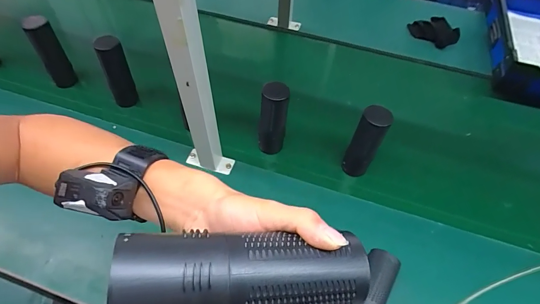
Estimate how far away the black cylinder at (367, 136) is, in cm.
63.8
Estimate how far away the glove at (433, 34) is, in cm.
98.2
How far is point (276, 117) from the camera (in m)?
0.643
